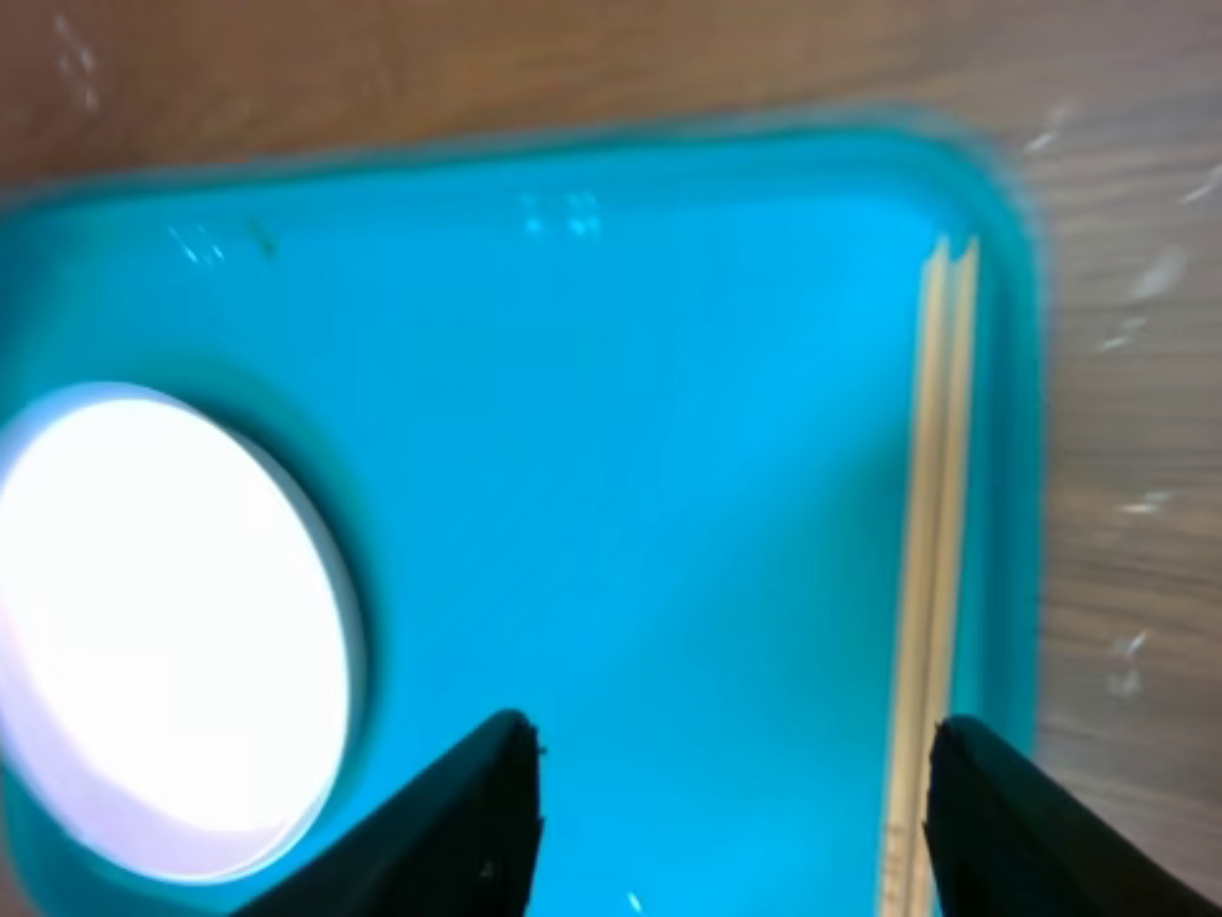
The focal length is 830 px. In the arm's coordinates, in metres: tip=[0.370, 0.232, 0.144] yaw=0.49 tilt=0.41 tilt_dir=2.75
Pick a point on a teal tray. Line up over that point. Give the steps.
Teal tray: pixel (553, 345)
Where the gripper would land: (876, 518)
Error right in the image ≈ -0.106 m
Error up in the image ≈ 0.050 m
Image right, in the arm's axes = (cos(yaw), sin(yaw)) = (cos(0.49), sin(0.49)) = (0.882, 0.471)
Image up, in the arm's axes = (-sin(yaw), cos(yaw)) = (-0.471, 0.882)
Move = error right × image right + error up × image up = -0.106 × (0.882, 0.471) + 0.050 × (-0.471, 0.882) = (-0.117, -0.006) m
New position = tip + move = (0.370, 0.232) + (-0.117, -0.006) = (0.253, 0.226) m
Distance to move = √((-0.117)² + (-0.006)²) = 0.117 m
Lined up before the move (within 0.02 m)? 0.117 ≥ 0.02, so no
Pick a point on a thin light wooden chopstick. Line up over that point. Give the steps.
Thin light wooden chopstick: pixel (899, 841)
Where the gripper would land: (876, 518)
Error right in the image ≈ 0.010 m
Error up in the image ≈ -0.098 m
Image right, in the arm's axes = (cos(yaw), sin(yaw)) = (cos(0.49), sin(0.49)) = (0.882, 0.471)
Image up, in the arm's axes = (-sin(yaw), cos(yaw)) = (-0.471, 0.882)
Move = error right × image right + error up × image up = 0.010 × (0.882, 0.471) + (-0.098) × (-0.471, 0.882) = (0.055, -0.082) m
New position = tip + move = (0.370, 0.232) + (0.055, -0.082) = (0.425, 0.150) m
Distance to move = √(0.055² + (-0.082)²) = 0.099 m
Lined up before the move (within 0.02 m)? 0.099 ≥ 0.02, so no
